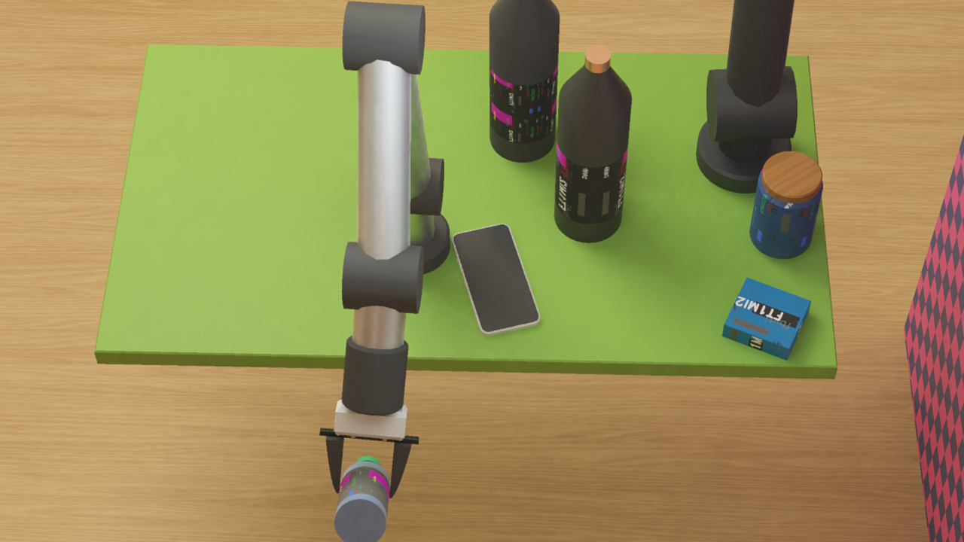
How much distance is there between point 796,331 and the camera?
2.352 meters

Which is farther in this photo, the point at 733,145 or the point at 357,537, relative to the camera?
the point at 733,145

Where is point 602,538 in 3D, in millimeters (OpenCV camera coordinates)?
(188, 416, 2985)

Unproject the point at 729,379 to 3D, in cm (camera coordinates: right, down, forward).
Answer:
(40.6, 17.9, 315.3)

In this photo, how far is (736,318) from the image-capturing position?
7.755 feet

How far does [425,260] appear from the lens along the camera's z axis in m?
2.413

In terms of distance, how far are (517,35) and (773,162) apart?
0.354 m

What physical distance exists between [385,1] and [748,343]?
4.948 feet

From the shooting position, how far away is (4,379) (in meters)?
3.163

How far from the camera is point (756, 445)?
3.080 m

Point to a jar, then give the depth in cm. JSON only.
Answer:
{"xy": [786, 205], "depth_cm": 235.7}

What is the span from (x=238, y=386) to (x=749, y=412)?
0.835 m

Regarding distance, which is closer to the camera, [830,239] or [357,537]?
[357,537]

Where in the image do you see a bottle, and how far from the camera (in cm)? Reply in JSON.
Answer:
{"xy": [592, 150], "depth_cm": 231.3}

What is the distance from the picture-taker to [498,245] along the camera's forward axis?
245.5 centimetres

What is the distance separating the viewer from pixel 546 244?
246.6cm

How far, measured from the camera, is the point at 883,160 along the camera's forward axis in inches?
134.56

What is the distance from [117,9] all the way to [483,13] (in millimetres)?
696

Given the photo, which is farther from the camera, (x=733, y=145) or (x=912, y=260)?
(x=912, y=260)
